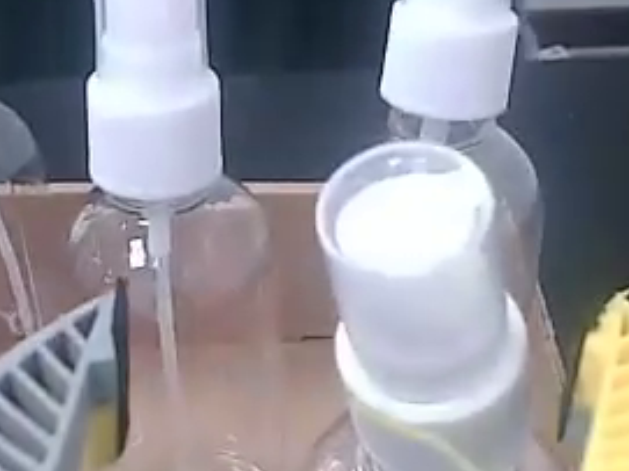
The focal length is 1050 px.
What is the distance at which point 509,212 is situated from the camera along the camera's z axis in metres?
0.20

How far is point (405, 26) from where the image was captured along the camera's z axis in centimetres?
18.5

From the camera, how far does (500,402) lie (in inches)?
5.09

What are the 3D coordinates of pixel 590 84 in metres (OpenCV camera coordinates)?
(0.113, -0.062, 0.438)

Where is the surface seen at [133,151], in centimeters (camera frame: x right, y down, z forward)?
(-3.0, -1.4, 17.4)

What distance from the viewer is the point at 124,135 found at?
0.567 ft

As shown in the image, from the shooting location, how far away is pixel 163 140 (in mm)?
174

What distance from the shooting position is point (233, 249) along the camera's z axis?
187mm

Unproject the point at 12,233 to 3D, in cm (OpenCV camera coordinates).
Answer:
(-6.9, 0.0, 23.9)

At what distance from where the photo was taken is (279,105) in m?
0.44

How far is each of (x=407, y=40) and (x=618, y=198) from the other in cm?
21.0

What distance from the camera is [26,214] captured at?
0.777 ft

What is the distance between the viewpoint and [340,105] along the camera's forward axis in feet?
1.45
